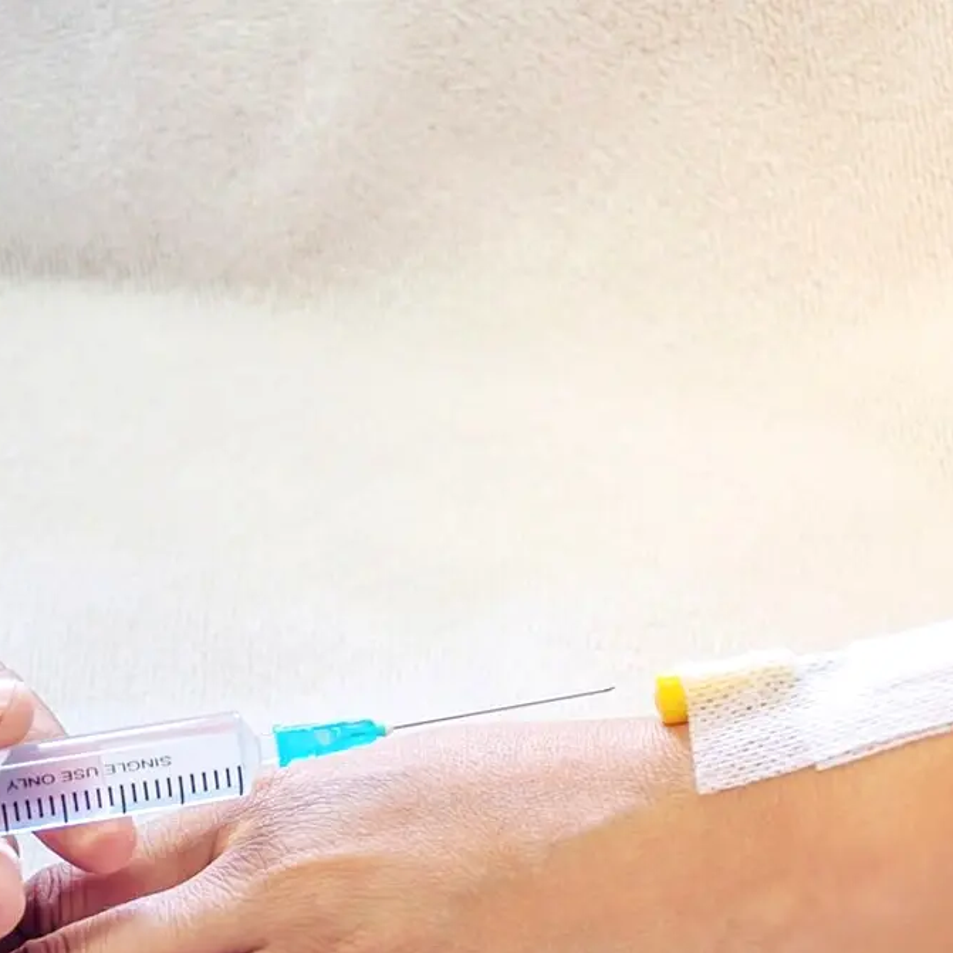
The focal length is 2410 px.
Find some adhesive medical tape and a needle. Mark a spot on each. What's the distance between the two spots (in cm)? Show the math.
Adhesive medical tape: pixel (879, 693), depth ≈ 34.9 cm
Needle: pixel (506, 709), depth ≈ 37.3 cm
Difference across the image ≈ 5.3 cm
Depth difference = 37.3 − 34.9 = 2.4 cm
Total distance = √(difference across the image² + depth difference²) = √(5.3² + 2.4²) = 5.8 cm
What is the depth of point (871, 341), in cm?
44.4
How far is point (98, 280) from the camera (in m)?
0.48
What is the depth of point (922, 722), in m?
0.35
